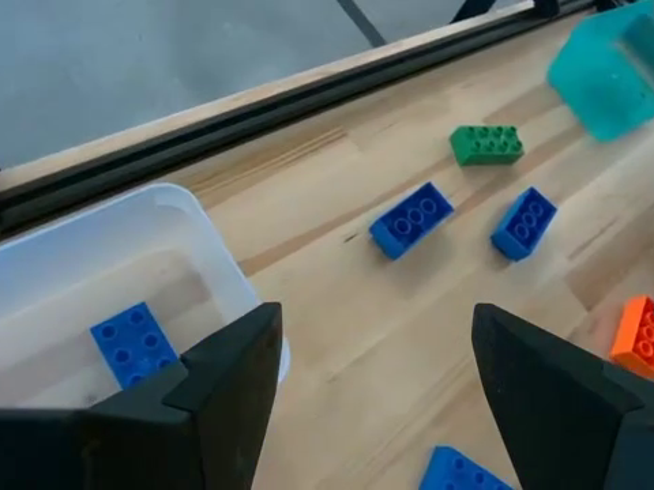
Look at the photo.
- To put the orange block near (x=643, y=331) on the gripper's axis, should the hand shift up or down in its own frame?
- Down
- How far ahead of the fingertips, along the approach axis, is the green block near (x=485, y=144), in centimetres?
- 32.0 cm
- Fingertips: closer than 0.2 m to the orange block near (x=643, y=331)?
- No
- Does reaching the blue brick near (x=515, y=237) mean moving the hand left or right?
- Right
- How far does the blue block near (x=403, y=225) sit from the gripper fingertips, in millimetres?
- 236 mm
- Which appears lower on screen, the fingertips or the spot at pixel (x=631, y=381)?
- The spot at pixel (x=631, y=381)
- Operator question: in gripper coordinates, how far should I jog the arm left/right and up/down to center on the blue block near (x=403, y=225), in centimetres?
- 3.4 cm right; 4.4 cm down
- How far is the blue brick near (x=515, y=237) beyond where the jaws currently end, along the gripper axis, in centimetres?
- 25.5 cm
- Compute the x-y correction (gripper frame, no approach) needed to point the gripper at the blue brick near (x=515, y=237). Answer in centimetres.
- 13.2 cm right; 6.2 cm down
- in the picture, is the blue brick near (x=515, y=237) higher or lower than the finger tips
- Higher
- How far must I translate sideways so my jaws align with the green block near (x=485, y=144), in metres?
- 0.119 m right
